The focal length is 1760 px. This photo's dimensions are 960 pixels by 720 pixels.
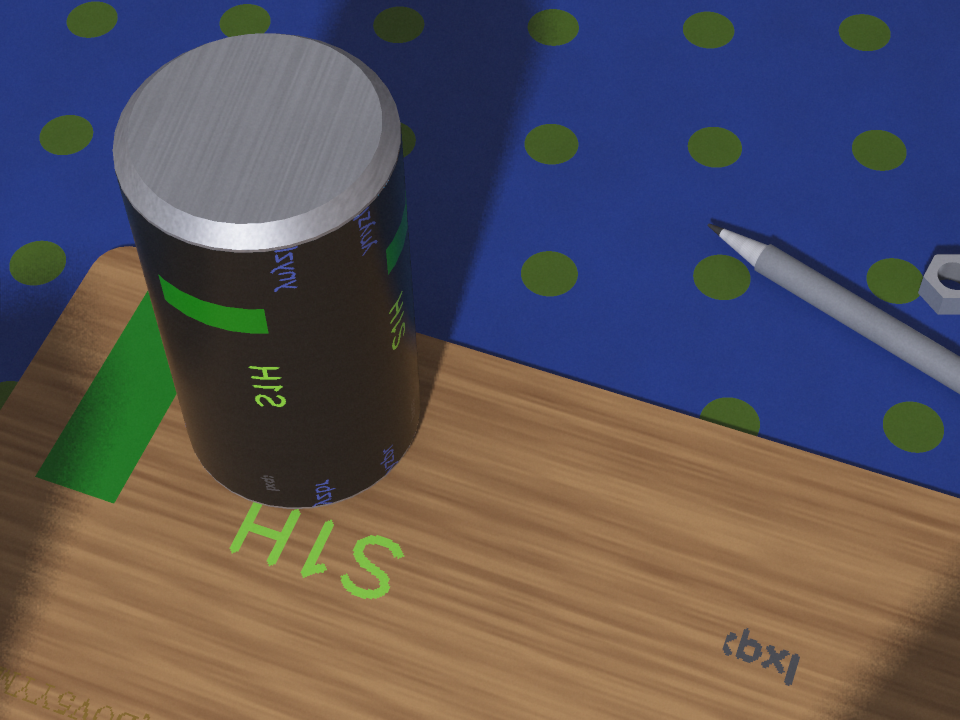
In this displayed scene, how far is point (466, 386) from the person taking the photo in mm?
506

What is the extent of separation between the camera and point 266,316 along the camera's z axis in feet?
1.331

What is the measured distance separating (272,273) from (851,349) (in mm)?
198

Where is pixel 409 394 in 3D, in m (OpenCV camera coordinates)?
(-0.019, 0.009, 0.473)

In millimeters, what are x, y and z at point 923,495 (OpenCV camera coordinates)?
(122, 37, 484)

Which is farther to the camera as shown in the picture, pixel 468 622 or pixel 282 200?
pixel 468 622

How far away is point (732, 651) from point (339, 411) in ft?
0.393

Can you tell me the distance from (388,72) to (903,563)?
23.3cm

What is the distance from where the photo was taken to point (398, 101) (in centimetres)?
57.2

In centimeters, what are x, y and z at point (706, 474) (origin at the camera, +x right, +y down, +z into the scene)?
(6.3, 3.2, 48.9)

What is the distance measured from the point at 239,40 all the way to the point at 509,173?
0.507 feet

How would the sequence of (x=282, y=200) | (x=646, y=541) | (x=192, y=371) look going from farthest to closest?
1. (x=646, y=541)
2. (x=192, y=371)
3. (x=282, y=200)

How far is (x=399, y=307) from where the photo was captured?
437 millimetres

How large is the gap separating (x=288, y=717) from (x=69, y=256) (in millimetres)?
170

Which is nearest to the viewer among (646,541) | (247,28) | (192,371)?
(192,371)

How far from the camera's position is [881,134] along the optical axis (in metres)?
0.562

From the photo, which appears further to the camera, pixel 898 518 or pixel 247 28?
pixel 247 28

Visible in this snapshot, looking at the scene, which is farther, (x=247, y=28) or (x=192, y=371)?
(x=247, y=28)

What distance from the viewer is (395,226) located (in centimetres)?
41.3

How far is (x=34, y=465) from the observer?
493mm

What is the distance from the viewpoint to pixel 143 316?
52.2cm

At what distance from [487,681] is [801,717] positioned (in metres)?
0.080

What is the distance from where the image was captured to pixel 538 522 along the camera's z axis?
0.481 meters
